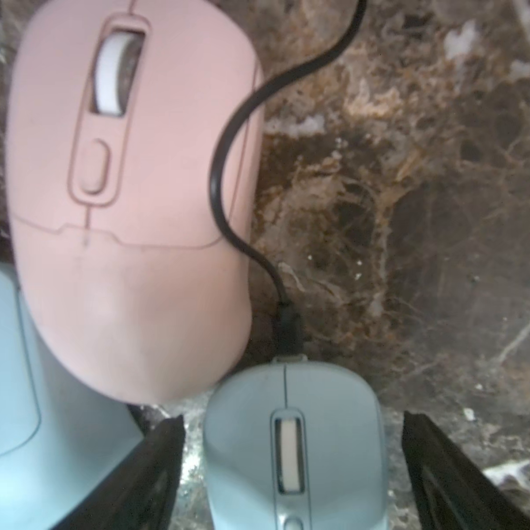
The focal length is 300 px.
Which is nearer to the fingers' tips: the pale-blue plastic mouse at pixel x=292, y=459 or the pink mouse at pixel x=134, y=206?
pale-blue plastic mouse
